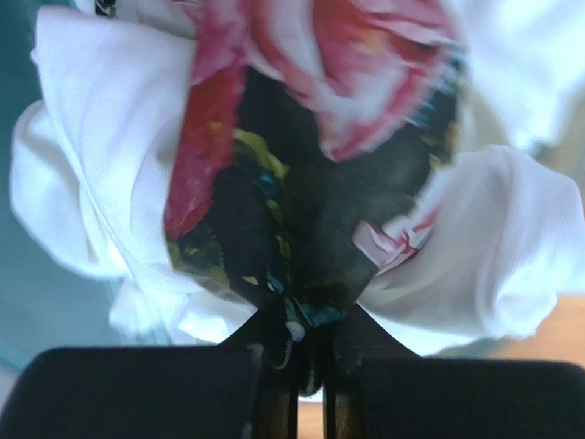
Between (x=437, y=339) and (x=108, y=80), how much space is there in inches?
5.58

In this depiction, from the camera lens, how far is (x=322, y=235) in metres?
0.103

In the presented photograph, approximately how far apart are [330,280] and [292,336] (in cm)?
2.4

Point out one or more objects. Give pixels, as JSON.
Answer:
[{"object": "t-shirt", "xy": [507, 247]}, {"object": "pink-and-red cloth", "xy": [342, 64]}]

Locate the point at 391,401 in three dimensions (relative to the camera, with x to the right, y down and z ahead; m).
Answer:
(0.008, 0.014, 0.030)

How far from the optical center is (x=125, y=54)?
0.131 meters

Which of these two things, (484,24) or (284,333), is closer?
(284,333)

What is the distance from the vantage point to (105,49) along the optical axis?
131 mm

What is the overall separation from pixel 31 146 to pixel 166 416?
0.183 m

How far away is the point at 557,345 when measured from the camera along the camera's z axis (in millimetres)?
296

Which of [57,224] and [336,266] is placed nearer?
[336,266]

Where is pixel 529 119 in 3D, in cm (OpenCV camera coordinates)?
(12.5, -5.3, 20.1)

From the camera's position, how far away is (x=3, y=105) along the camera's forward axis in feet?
0.662

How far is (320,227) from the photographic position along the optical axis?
0.103 meters

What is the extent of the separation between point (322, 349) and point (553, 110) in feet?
0.669

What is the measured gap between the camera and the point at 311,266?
10.3cm

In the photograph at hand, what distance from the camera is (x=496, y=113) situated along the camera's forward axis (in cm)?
19.8

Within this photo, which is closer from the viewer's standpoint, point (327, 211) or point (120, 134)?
point (327, 211)
